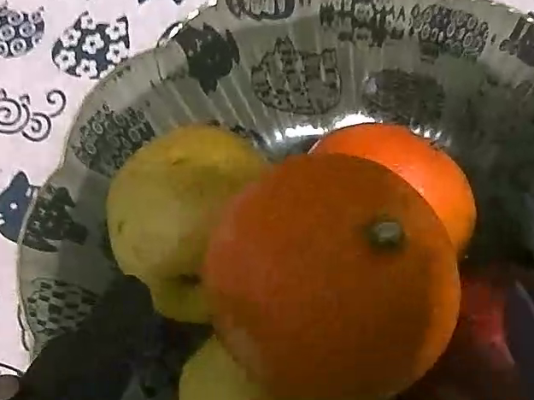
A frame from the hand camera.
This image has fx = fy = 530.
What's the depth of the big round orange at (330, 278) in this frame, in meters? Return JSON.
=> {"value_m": 0.101}
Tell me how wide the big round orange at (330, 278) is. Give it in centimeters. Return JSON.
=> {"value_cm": 5.7}
